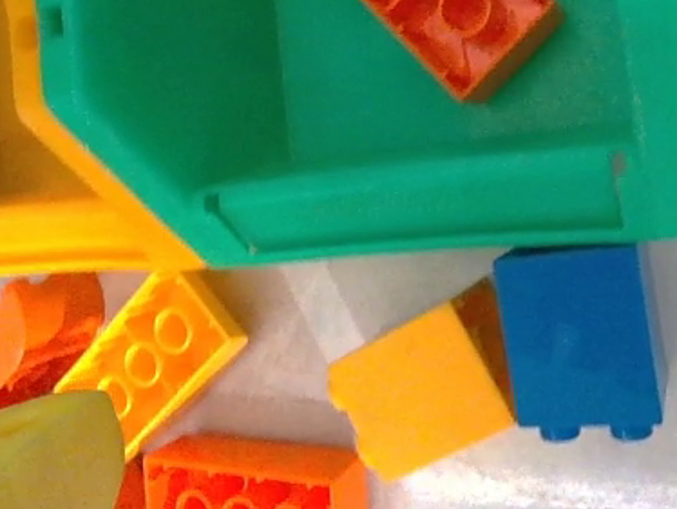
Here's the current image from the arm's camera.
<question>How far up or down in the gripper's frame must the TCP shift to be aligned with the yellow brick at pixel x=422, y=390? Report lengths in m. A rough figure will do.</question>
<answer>Down 0.05 m.</answer>
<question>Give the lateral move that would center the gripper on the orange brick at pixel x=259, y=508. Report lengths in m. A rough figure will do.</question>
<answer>Left 0.05 m.</answer>
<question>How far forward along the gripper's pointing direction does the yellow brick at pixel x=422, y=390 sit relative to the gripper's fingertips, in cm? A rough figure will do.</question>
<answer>About 6 cm.</answer>
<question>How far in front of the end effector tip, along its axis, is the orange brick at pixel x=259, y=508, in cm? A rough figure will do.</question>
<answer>About 7 cm.</answer>
